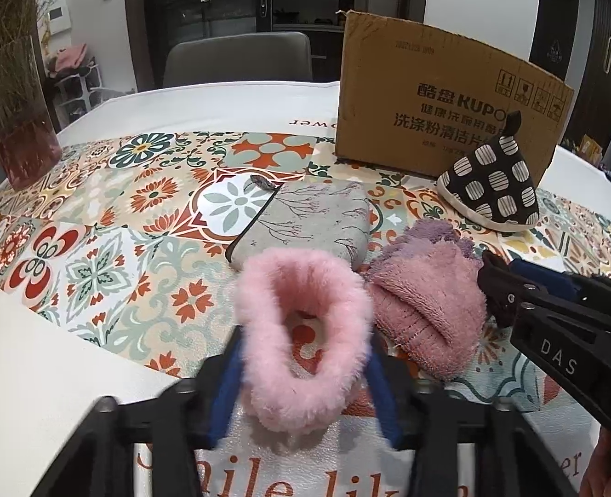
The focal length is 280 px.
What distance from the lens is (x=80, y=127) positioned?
1.434 feet

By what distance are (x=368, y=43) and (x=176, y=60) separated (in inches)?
23.42

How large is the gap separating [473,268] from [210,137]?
0.318 meters

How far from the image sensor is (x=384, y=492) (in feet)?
0.298

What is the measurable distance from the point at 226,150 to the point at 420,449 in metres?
0.310

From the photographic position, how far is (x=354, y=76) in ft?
0.680

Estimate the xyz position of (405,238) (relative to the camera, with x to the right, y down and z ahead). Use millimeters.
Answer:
(73, -8, 197)

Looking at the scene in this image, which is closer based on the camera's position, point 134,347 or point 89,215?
point 134,347

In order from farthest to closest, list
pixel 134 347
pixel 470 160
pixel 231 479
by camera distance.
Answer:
pixel 470 160
pixel 134 347
pixel 231 479

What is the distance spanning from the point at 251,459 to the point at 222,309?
87 mm

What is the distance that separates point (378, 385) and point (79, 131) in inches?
26.36

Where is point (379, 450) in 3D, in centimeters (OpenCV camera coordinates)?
(3.5, 9.5, 10.6)

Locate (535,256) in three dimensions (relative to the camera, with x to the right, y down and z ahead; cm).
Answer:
(21.3, 0.4, 19.8)

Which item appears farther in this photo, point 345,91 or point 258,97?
point 258,97

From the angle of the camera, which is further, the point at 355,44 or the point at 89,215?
the point at 89,215

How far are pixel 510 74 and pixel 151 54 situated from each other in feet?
6.041

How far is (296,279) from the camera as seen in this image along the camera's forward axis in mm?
125

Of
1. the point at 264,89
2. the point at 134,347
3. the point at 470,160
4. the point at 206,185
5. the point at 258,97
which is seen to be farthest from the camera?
the point at 264,89

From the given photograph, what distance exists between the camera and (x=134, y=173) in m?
0.268

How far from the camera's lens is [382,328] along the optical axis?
145 mm

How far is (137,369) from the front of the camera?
0.128 meters

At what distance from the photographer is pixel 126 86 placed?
1.273 m

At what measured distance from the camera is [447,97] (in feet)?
0.651
